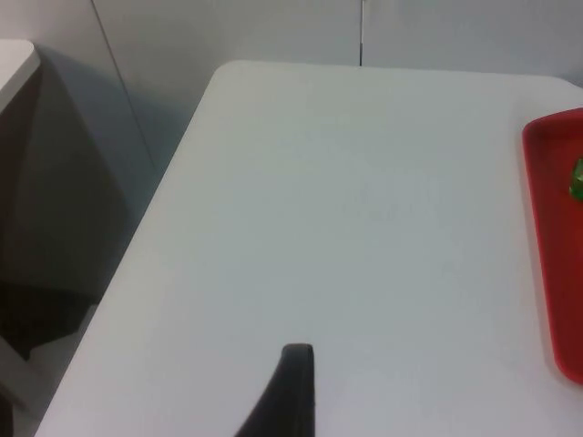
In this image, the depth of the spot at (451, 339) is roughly 516 mm.
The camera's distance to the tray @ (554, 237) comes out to 582 mm.
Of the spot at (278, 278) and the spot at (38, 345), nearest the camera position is the spot at (278, 278).
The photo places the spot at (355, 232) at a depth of 608 mm.
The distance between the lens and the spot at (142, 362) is 523 mm.
